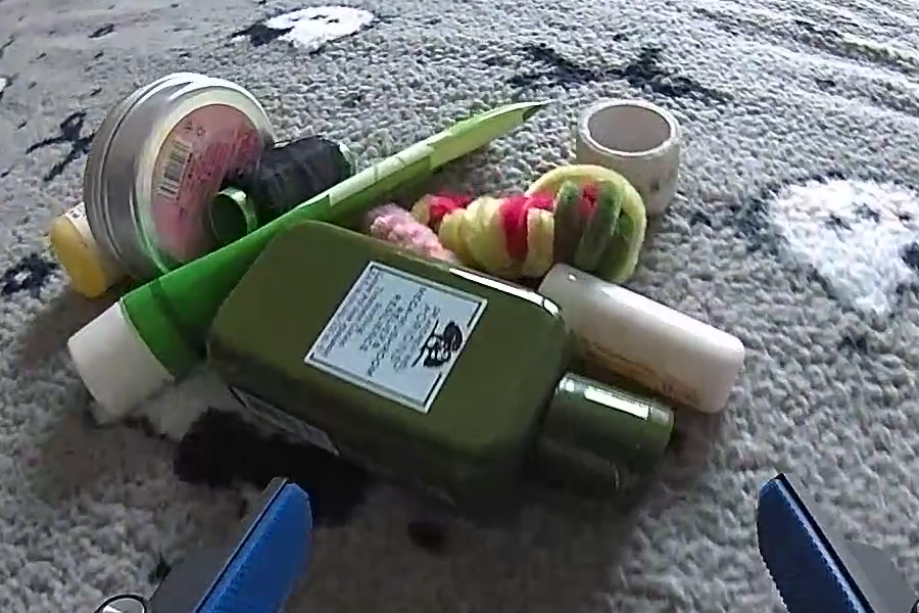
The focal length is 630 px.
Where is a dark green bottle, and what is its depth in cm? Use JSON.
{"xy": [387, 351], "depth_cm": 13.1}
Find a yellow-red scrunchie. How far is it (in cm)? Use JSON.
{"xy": [541, 224], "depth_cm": 15.9}
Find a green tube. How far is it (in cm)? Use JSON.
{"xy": [184, 303], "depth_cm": 14.7}
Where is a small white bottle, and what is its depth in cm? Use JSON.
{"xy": [643, 337], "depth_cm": 14.7}
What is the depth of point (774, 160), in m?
0.219
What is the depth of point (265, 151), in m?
0.185
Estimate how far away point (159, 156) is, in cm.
15.1
